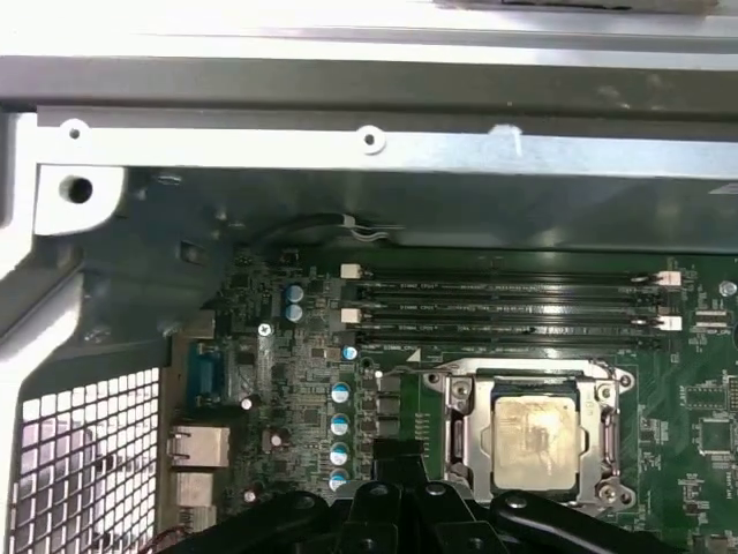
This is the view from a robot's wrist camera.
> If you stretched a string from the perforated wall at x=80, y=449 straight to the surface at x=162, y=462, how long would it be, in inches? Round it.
2 in
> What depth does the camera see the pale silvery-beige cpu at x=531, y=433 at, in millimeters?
212 mm
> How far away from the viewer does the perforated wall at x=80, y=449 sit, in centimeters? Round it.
13 cm
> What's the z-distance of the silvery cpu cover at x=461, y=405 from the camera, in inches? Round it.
9 in
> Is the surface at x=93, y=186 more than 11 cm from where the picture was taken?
nope
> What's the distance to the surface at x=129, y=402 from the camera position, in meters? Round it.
0.16 m
